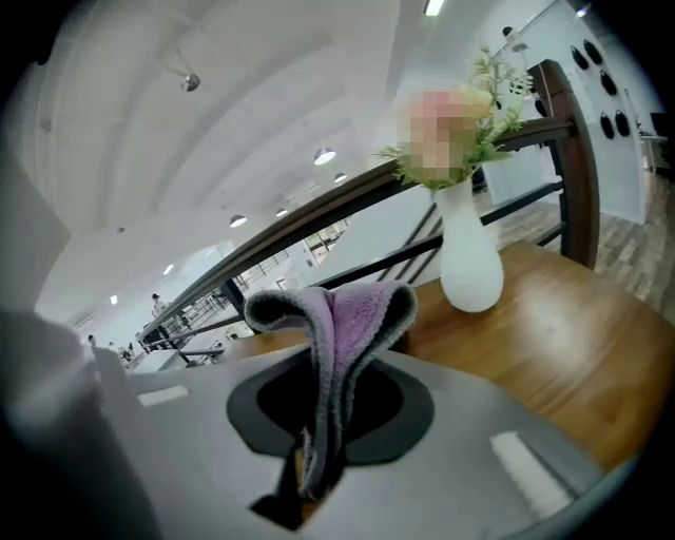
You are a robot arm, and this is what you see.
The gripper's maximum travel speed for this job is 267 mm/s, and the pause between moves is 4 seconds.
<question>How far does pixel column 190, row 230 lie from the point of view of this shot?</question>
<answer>5.09 meters</answer>
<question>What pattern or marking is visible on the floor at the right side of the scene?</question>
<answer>Wood-plank pattern</answer>
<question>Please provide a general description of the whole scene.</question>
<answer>A wide-angle camera looks past a gripper holding a purple and grey cloth near a wooden table. A white vase with greenery and a blurred flower stands on the table beside a dark railing. Beyond the railing is a bright, open interior with a white ceiling and hanging lamps.</answer>
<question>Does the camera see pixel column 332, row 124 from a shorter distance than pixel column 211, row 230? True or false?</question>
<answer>True</answer>
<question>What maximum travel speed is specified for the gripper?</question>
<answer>The specified maximum travel speed is 267 mm/s.</answer>
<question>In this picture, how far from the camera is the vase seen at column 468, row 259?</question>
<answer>0.22 meters</answer>
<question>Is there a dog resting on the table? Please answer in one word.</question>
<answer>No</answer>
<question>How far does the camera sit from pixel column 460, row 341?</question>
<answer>0.22 meters</answer>
